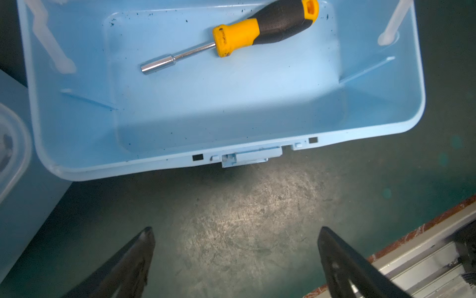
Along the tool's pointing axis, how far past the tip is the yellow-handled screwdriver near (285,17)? 14.1cm
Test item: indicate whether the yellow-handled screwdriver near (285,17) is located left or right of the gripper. right
